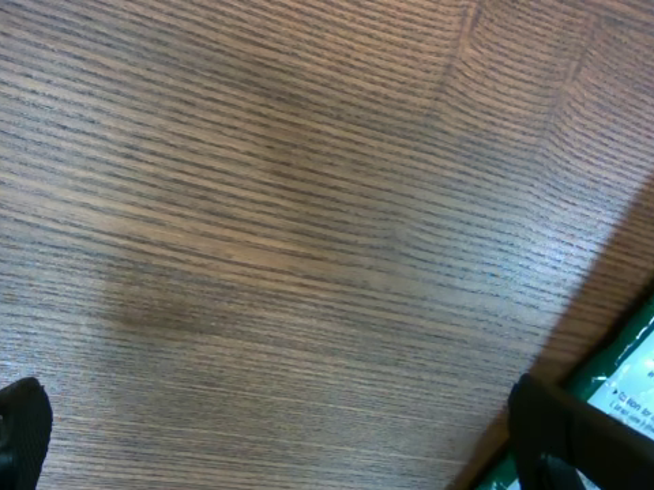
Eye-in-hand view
1. The long green packet on the left side of the tool? Reply YES or NO.
NO.
2. Camera distance of the long green packet? Tell me briefly.
The long green packet sits about 14.3 cm away.
